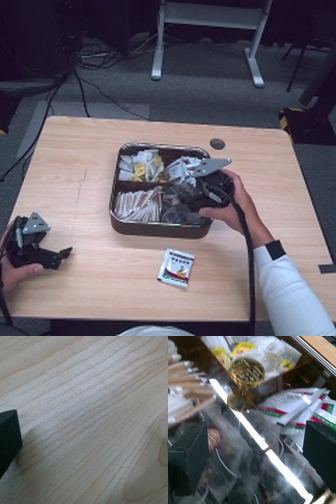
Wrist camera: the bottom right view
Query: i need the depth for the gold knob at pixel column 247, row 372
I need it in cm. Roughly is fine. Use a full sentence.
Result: The distance between the lens and the gold knob at pixel column 247, row 372 is 14 centimetres.
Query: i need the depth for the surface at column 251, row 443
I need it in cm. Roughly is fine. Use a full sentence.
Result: The distance between the lens and the surface at column 251, row 443 is 14 centimetres.
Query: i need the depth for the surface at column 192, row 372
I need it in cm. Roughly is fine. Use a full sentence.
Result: The distance between the lens and the surface at column 192, row 372 is 18 centimetres.
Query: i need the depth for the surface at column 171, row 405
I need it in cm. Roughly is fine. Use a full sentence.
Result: The distance between the lens and the surface at column 171, row 405 is 14 centimetres.
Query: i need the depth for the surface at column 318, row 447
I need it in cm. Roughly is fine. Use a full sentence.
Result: The distance between the lens and the surface at column 318, row 447 is 8 centimetres.
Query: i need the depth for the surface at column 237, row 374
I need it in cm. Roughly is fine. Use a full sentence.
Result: The distance between the lens and the surface at column 237, row 374 is 13 centimetres.
